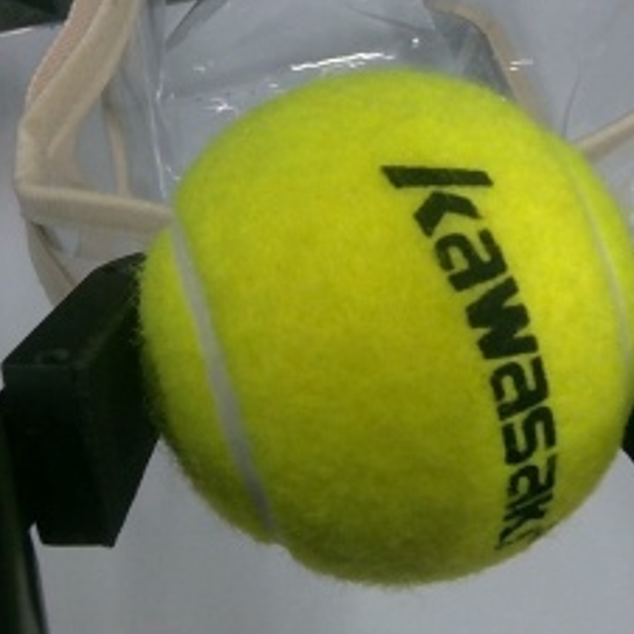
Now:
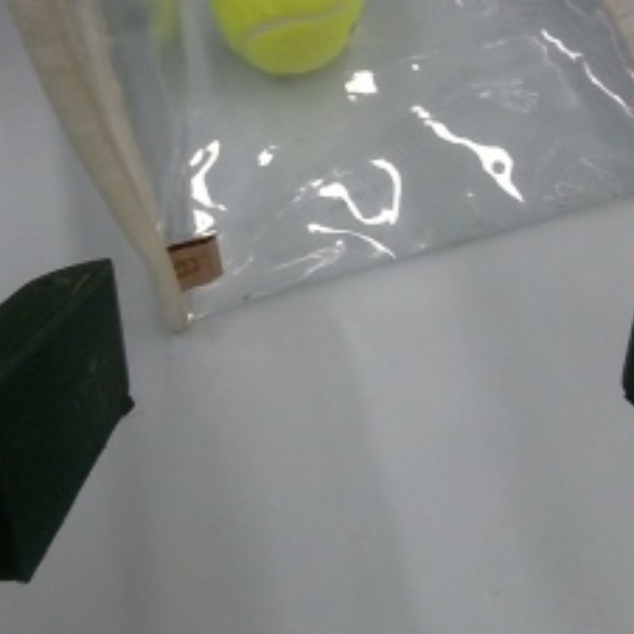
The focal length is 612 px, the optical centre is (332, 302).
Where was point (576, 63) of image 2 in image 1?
hidden
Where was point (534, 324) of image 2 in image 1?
hidden
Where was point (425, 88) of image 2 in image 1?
hidden
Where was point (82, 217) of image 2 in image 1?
hidden
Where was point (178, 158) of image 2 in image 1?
hidden
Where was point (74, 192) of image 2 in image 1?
hidden
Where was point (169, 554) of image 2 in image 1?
[167, 618]
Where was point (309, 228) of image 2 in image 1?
hidden
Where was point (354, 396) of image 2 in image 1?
hidden
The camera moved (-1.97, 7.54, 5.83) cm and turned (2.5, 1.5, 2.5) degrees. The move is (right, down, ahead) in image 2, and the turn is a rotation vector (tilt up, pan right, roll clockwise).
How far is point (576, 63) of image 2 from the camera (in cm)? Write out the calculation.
In image 1: hidden, so can't triangulate
Depth ≈ 29.6 cm
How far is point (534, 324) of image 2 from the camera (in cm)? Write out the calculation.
In image 1: hidden, so can't triangulate
Depth ≈ 25.4 cm
